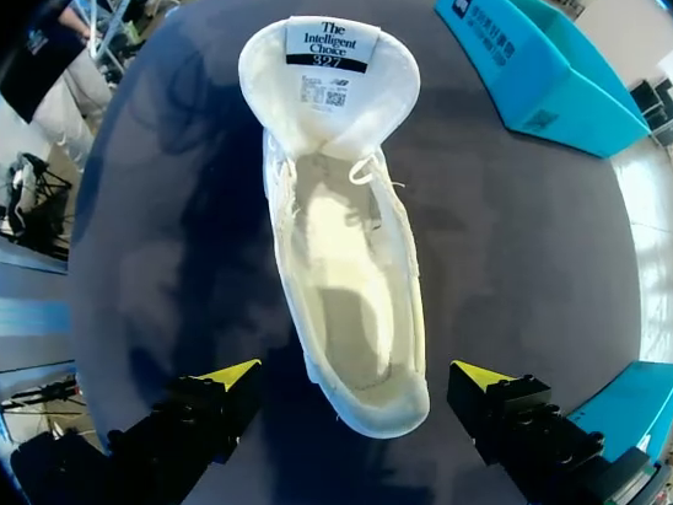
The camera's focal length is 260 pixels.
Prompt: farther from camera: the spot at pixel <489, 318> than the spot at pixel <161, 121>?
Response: Nope.

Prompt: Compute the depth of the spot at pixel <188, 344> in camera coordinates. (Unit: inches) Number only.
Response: 8.4

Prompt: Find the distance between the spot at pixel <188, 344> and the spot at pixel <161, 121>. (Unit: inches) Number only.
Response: 11.5

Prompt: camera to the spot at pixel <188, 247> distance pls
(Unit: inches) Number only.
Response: 9.1

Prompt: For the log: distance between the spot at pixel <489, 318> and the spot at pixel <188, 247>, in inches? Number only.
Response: 12.2

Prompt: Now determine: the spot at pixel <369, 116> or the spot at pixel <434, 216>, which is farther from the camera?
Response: spot at pixel <434, 216>

